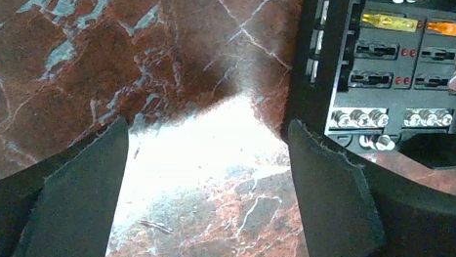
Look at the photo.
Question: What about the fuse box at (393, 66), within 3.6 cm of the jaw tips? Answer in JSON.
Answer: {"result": false}

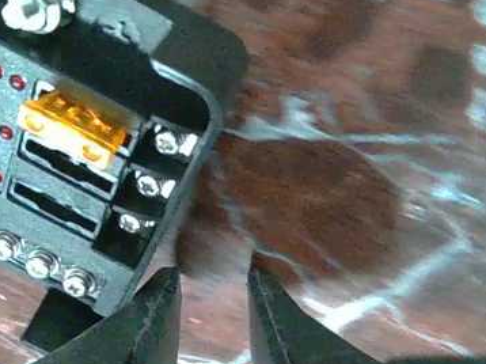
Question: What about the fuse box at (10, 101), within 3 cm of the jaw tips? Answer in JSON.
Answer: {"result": false}

